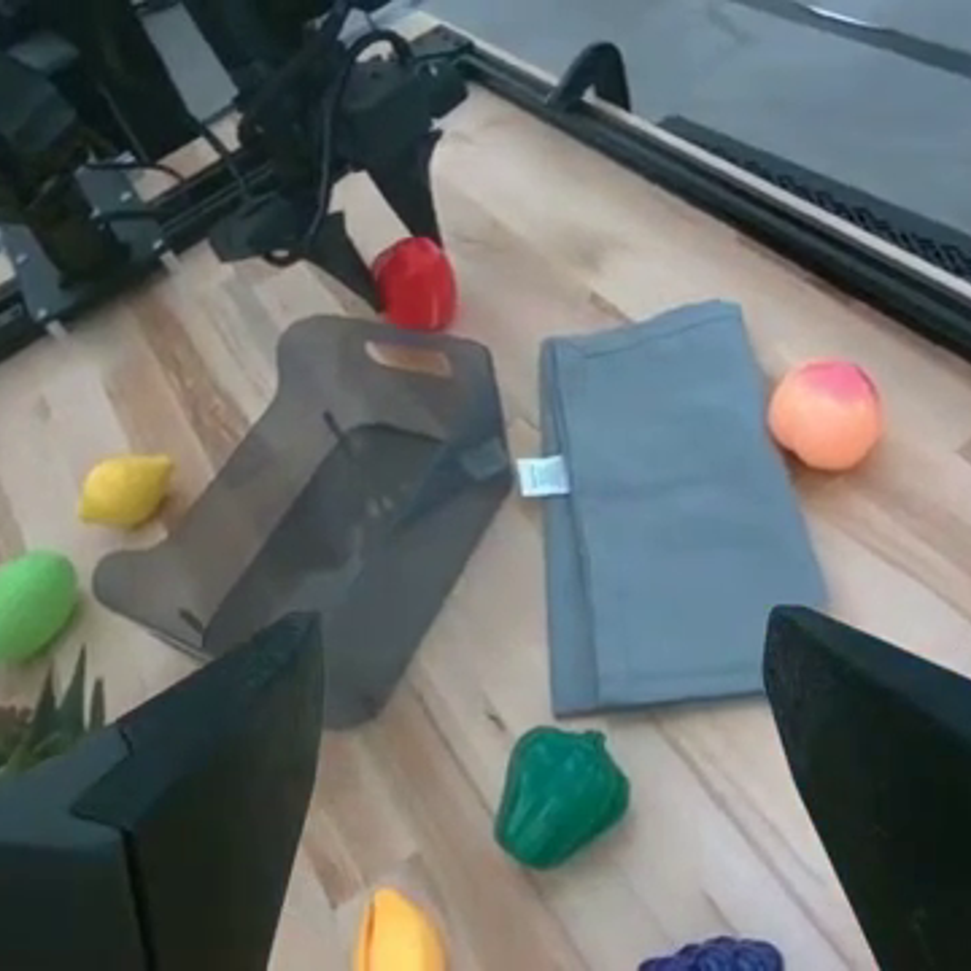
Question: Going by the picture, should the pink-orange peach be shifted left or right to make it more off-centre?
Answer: right

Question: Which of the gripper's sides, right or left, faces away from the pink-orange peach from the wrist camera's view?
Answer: left

